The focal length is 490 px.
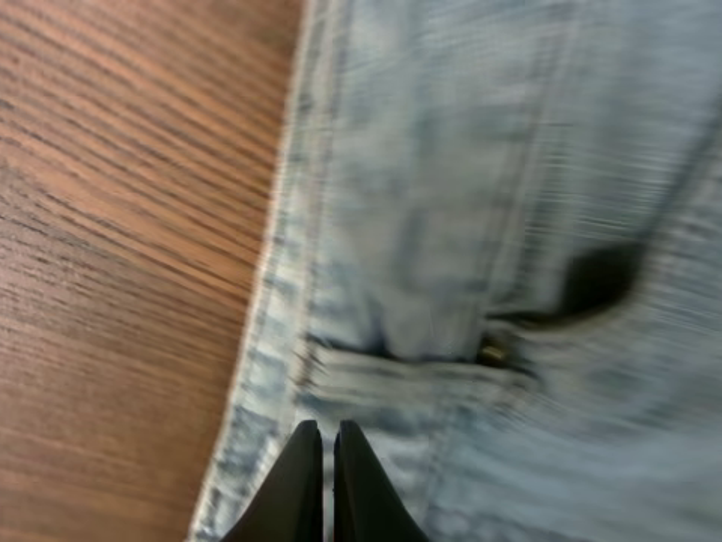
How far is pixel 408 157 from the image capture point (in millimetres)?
99

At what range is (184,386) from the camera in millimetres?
114

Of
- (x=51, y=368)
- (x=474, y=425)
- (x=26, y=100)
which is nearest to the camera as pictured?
(x=26, y=100)

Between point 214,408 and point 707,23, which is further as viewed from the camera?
point 214,408

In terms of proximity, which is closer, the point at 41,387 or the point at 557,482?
the point at 41,387

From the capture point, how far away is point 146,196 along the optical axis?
3.70 inches

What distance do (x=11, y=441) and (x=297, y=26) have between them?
116mm

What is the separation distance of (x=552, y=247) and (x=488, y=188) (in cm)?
2.1

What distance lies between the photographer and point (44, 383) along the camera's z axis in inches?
4.25

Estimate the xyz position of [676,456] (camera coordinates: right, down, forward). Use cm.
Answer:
(9.1, 5.4, 14.5)

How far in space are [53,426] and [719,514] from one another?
0.652ft

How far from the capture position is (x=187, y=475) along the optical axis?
12.6 cm

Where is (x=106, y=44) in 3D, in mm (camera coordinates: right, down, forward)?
(-44, -39, 82)

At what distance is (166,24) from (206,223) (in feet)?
0.12

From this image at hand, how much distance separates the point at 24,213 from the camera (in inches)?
3.60

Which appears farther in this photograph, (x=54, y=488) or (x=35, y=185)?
(x=54, y=488)

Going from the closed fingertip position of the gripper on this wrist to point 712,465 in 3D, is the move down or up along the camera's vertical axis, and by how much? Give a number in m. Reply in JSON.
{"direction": "down", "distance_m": 0.024}

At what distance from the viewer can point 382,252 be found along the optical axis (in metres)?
0.11

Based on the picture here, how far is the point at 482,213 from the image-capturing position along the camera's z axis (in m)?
0.11

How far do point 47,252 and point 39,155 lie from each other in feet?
0.07

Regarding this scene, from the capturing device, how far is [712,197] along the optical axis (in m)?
0.11

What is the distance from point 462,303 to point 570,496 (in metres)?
0.08

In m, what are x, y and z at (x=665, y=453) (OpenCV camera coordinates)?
(0.088, 0.053, 0.145)

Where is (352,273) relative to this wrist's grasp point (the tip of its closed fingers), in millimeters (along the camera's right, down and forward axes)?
(4, -33, 13)

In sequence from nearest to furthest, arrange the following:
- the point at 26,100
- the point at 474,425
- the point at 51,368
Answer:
the point at 26,100
the point at 51,368
the point at 474,425

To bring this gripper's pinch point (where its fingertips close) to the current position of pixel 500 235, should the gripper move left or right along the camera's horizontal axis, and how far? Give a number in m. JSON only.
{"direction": "right", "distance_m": 0.037}

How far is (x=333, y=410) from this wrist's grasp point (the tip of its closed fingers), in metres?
0.03
